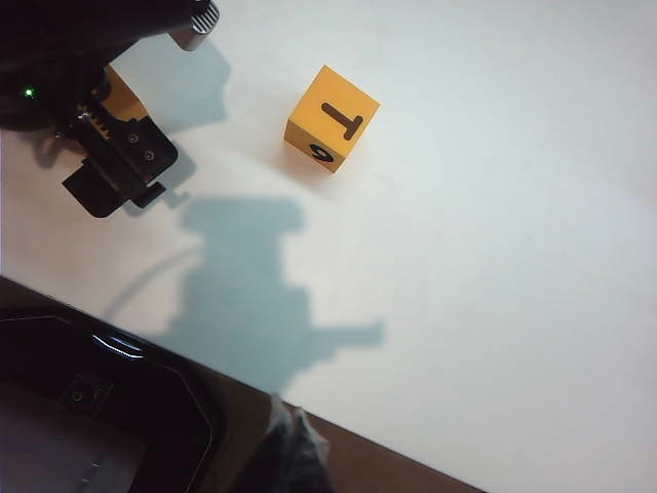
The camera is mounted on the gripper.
Which of the two, point (279, 185) or point (23, 342), is further from the camera? Reply in plain English. Between point (279, 185) and point (23, 342), the object deeper in the scene is point (23, 342).
Camera-to-point (588, 404) range? No need to be exact. Reply in plain English. From the viewpoint of this photo, point (588, 404) is 417 mm away.
Give the depth of point (303, 153) relative to the camera. No need to be exact. Reply in plain English. Seen from the camera, point (303, 153) lies at a depth of 387 mm.
Do you think point (643, 195) or point (30, 231) is closer to the camera? Reply in plain English. Comparing how far point (643, 195) and point (30, 231) are from the camera, the nearer is point (30, 231).
